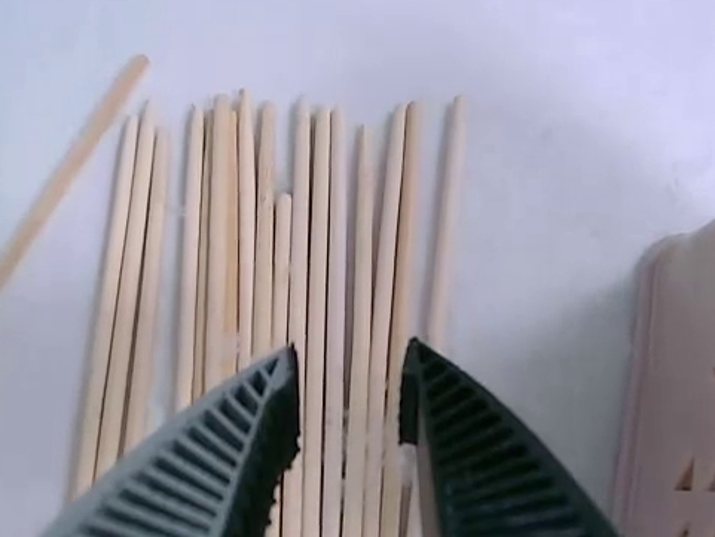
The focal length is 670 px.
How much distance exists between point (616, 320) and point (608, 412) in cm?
3.0

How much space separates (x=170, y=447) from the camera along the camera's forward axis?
0.106 meters

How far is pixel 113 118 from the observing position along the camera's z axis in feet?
0.736

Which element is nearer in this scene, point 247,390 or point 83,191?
point 247,390

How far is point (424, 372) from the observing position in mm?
127

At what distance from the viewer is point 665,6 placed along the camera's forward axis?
0.836ft

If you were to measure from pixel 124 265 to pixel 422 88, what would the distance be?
0.119 m

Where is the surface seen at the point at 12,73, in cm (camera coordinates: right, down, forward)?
(-11.8, -6.7, 22.4)

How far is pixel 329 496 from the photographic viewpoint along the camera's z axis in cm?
20.8

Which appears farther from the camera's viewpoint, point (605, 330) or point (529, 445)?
point (605, 330)

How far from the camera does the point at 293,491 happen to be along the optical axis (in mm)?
206

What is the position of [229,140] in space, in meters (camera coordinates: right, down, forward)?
(-0.043, -0.043, 0.224)

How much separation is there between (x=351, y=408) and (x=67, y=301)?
9.6cm

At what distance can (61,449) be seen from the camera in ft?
0.670

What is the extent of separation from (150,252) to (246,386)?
0.108 m

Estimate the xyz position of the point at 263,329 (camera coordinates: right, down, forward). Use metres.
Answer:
(-0.030, 0.019, 0.215)

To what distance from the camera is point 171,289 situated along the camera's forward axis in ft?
0.708

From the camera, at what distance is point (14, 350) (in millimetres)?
207

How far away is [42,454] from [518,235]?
0.546 ft

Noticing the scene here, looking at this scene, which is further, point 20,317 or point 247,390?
point 20,317

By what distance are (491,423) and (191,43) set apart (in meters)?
0.178
